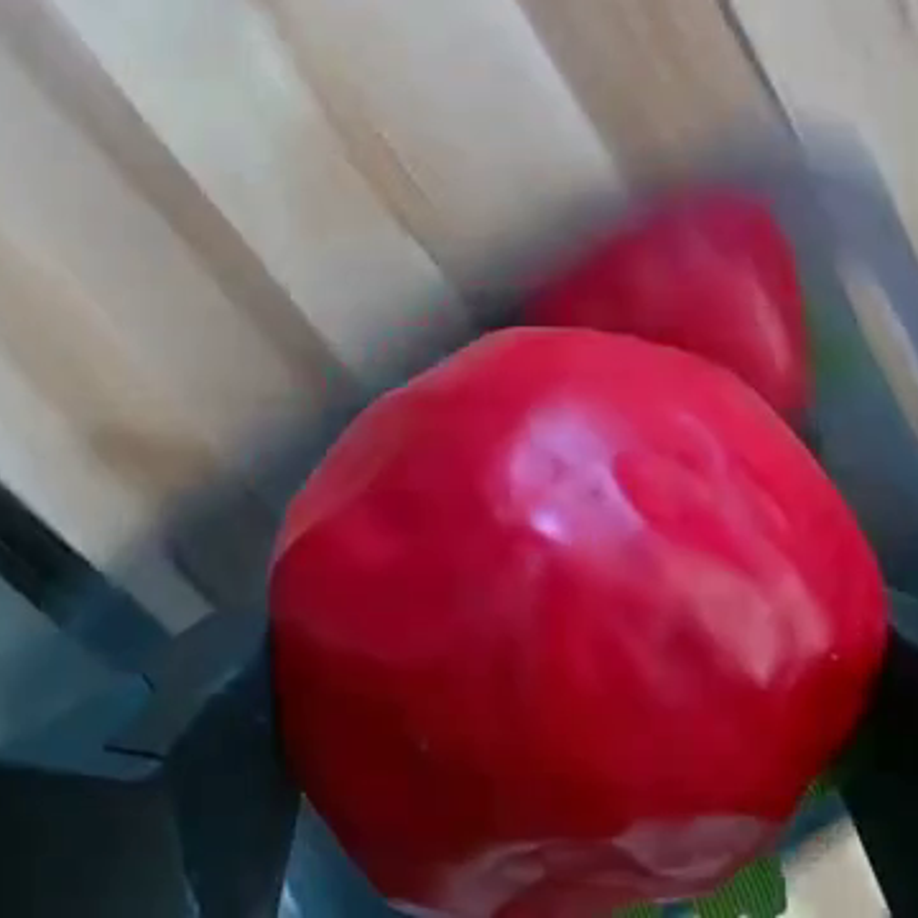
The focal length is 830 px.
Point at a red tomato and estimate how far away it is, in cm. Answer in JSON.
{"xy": [577, 600], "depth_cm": 6.8}
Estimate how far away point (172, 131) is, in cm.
19.6
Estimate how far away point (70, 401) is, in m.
0.217
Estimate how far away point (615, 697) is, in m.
0.067
